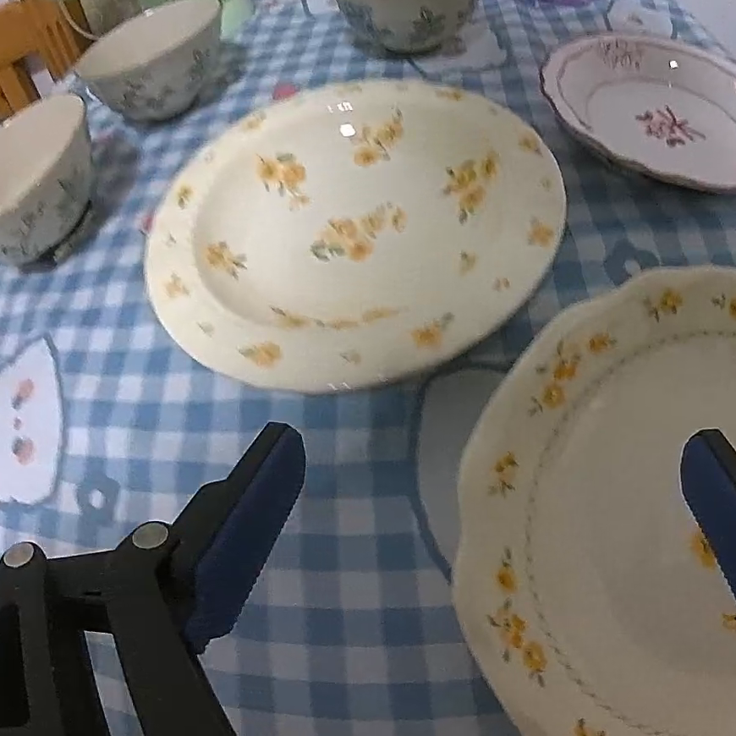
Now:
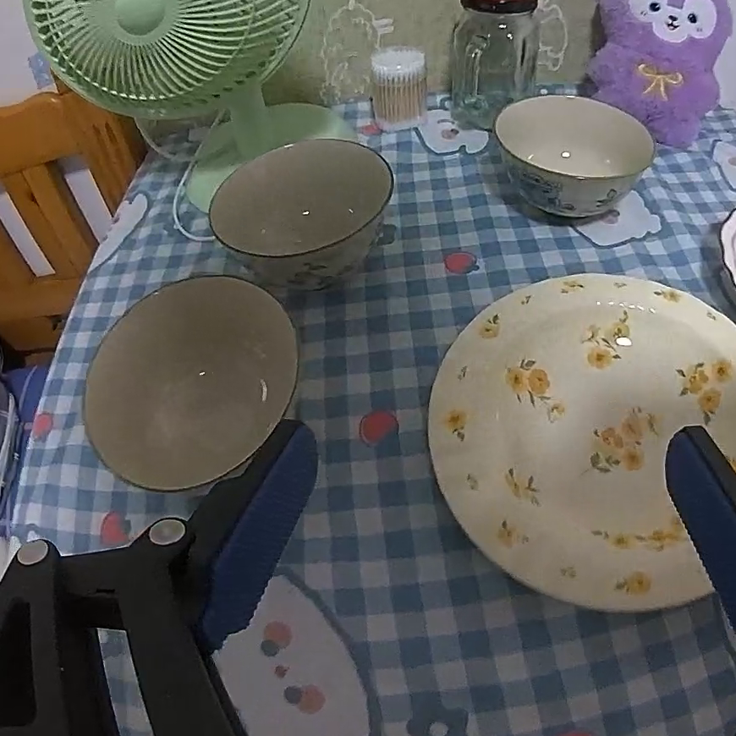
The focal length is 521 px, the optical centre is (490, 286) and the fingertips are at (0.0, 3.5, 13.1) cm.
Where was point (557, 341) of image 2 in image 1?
[324, 138]
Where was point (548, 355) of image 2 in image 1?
[310, 151]
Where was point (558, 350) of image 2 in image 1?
[323, 147]
